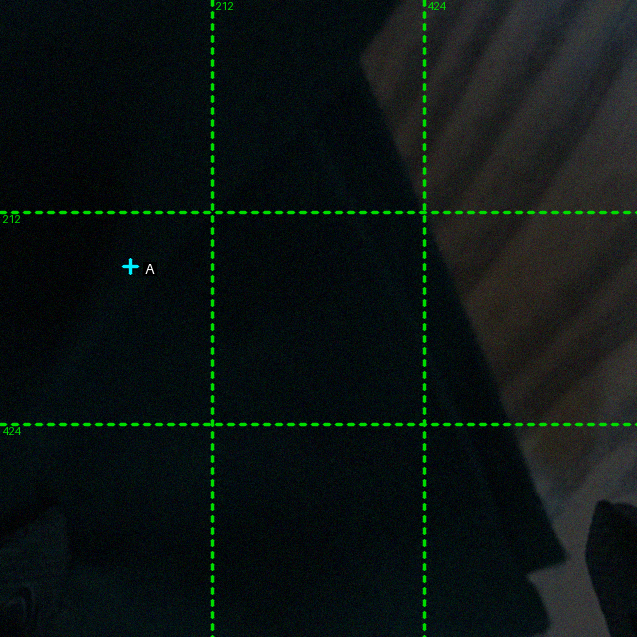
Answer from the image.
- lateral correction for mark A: left
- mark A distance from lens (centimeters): 8
